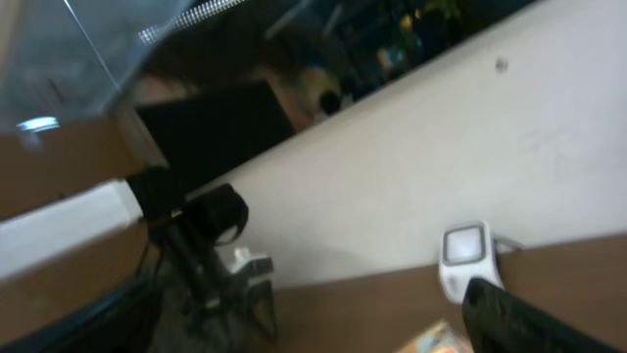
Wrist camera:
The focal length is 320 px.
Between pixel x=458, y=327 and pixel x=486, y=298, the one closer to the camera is pixel x=486, y=298.
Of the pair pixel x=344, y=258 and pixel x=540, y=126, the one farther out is pixel x=344, y=258.
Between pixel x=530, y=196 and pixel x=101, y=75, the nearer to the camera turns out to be pixel x=530, y=196.
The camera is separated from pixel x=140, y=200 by 39 cm.
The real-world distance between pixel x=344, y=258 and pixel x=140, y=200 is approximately 56 cm.
